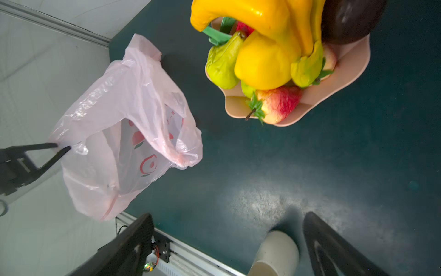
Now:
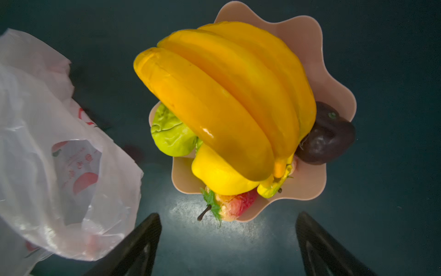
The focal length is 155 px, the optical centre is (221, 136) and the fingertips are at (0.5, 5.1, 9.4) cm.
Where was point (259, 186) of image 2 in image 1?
[291, 66]
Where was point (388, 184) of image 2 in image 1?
out of view
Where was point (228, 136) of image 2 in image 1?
out of view
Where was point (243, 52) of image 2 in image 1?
out of view
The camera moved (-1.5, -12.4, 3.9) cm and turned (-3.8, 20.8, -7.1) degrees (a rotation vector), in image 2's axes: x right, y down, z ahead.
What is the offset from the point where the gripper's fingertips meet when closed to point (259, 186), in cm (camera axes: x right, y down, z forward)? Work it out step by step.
Match in image 1: (291, 66)
Lens distortion: small, but non-square pixels can throw off triangulation
Estimated depth ≈ 15.1 cm
Right of the camera ≈ 3.7 cm
Down from the camera ≈ 4.5 cm
From the fingertips = (right, down, depth) - fingertips = (3.7, 4.5, 15.1) - (0.5, 5.1, 9.4) = (3.2, -0.6, 5.7) cm
Between the fingers? no
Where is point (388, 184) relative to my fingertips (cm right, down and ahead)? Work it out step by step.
Match in image 1: out of view, so can't triangulate
Estimated depth ≈ 21.4 cm
Right of the camera ≈ 23.1 cm
Down from the camera ≈ 6.2 cm
From the fingertips = (right, down, depth) - fingertips = (23.1, 6.2, 21.4) - (0.5, 5.1, 9.4) = (22.6, 1.1, 12.0) cm
Between the fingers? no
